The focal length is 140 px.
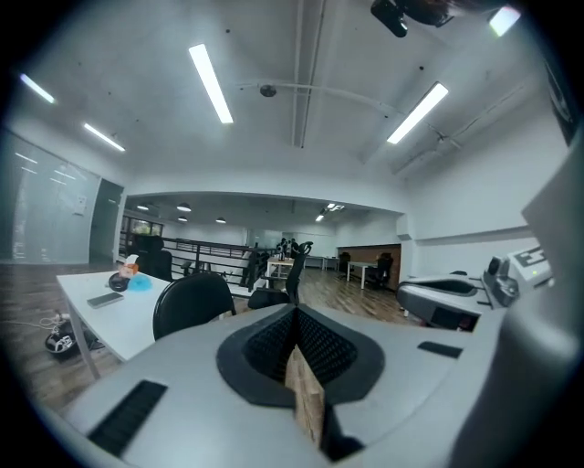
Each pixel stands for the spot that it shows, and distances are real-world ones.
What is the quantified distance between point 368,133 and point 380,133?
0.820 ft

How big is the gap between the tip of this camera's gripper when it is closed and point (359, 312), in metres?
2.774

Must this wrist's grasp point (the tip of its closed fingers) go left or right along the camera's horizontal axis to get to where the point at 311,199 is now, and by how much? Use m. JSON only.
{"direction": "right", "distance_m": 0.422}

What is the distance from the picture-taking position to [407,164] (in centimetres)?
254.2

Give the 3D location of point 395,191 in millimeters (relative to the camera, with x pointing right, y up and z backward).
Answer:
(2691, 1145, -3014)

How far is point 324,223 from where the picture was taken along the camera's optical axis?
18.082 ft

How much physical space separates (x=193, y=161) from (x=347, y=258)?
6.255 metres

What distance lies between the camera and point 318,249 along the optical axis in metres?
5.577

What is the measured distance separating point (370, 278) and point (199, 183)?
5748mm

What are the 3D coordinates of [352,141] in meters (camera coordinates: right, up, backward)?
(1.354, 2.116, -2.597)

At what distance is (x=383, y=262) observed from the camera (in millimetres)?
3427

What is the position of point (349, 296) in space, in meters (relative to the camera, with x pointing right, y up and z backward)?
(1.415, -1.531, -3.135)

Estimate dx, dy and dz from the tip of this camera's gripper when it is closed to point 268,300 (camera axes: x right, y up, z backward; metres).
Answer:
(-0.268, -0.662, -1.314)

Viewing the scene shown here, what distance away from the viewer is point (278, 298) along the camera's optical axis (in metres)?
1.513

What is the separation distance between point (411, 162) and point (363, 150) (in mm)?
1206

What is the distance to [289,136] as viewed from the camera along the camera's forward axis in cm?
279.5

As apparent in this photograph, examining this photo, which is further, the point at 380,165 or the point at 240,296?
the point at 380,165

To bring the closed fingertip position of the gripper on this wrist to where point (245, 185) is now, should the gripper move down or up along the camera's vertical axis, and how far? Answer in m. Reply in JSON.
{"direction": "up", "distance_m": 1.194}

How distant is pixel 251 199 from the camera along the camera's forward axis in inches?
202.70

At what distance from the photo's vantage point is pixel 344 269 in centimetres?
537.2

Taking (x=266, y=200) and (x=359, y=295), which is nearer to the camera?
(x=359, y=295)

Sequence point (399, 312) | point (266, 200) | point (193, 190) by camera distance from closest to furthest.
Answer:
point (399, 312) < point (193, 190) < point (266, 200)

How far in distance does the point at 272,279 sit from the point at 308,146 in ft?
10.075

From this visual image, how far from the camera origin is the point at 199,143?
2.836 metres

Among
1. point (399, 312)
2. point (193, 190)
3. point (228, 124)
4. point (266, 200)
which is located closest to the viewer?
point (399, 312)

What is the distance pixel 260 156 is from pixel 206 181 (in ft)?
4.729

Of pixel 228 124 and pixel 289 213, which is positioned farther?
pixel 289 213
